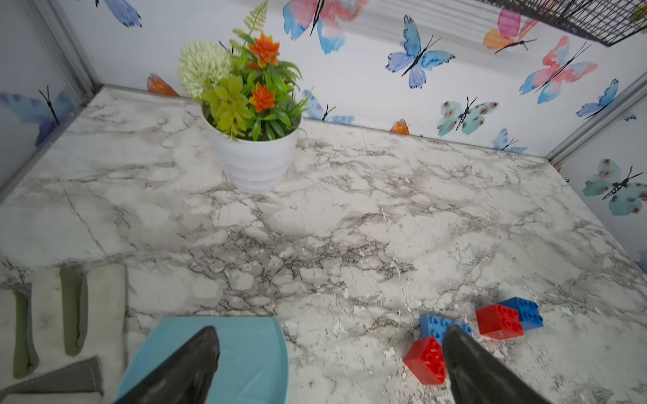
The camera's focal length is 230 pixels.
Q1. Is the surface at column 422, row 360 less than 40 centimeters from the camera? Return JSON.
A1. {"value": true}

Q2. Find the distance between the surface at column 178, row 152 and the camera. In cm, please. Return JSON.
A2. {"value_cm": 38}

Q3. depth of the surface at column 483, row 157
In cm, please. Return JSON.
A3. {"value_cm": 60}

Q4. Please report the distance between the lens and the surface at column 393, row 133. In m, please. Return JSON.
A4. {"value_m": 0.59}

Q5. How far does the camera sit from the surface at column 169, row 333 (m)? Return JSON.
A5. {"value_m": 0.24}

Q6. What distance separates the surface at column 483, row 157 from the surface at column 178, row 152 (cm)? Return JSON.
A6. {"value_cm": 70}

